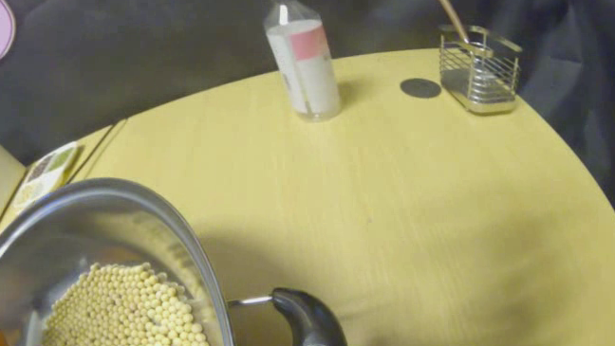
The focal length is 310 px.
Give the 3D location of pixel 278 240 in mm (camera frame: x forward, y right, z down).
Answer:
(251, -24, 65)

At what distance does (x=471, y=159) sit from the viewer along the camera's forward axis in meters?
0.271

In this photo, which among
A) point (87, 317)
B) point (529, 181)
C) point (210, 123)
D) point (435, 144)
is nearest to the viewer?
point (87, 317)

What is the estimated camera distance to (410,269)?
0.208 m

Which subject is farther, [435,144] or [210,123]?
[210,123]

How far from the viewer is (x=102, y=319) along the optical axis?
6.67 inches

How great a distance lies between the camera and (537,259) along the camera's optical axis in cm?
18.5

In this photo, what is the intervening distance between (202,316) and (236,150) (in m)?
0.232

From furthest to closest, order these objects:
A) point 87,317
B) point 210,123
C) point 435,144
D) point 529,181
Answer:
point 210,123 → point 435,144 → point 529,181 → point 87,317

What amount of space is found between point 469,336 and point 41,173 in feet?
2.345

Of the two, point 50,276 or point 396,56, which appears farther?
point 396,56

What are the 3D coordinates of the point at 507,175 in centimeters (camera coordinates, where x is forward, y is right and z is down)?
(24.9, 19.2, -0.6)

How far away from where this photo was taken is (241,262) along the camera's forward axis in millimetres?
241

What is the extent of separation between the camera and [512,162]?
0.258 m

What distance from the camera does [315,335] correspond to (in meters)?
0.094

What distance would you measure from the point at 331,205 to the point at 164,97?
1.337 feet

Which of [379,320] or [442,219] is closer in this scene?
[379,320]

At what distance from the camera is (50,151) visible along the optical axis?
51.4 cm

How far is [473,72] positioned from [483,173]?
0.128 meters

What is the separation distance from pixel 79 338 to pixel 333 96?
37.6 centimetres

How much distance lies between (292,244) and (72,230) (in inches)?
7.15

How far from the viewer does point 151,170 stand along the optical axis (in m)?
0.369

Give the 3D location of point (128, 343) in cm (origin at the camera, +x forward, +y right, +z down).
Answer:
(15.5, -12.6, 13.3)
